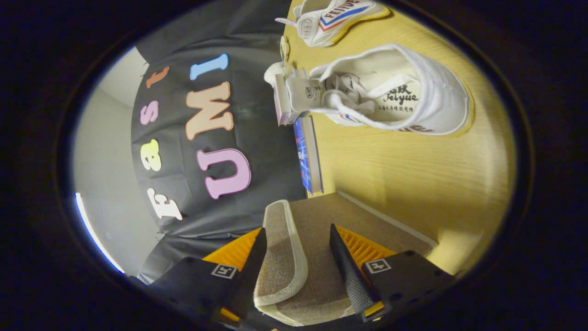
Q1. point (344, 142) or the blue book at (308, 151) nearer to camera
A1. point (344, 142)

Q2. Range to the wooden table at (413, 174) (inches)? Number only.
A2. 5.3

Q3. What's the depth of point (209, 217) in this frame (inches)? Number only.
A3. 34.3

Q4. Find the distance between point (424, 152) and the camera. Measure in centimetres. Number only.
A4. 11.2

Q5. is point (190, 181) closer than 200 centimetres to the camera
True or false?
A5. True

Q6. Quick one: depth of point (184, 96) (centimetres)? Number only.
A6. 66.6

